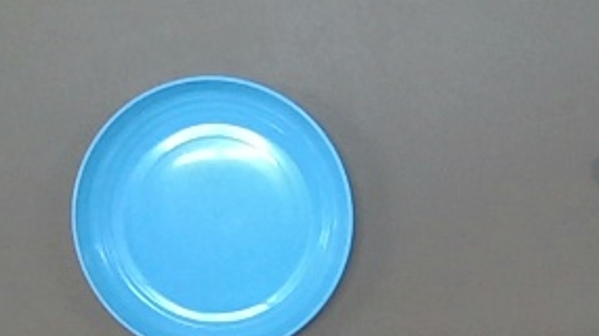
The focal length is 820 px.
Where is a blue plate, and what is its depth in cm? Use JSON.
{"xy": [213, 217], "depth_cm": 58.6}
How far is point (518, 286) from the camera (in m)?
0.59
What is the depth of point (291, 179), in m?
0.58
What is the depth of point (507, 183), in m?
0.58
